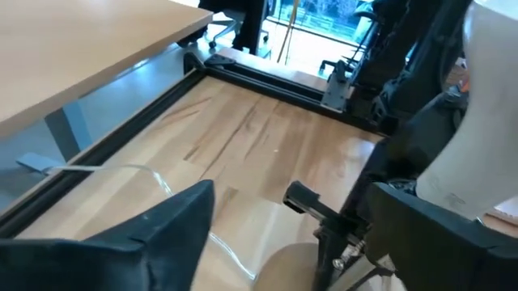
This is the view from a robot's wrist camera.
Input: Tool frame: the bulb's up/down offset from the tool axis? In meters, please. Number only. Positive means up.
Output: 0.002
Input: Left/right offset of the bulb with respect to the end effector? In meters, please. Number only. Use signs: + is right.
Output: 0.082
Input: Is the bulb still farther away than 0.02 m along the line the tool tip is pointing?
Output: No
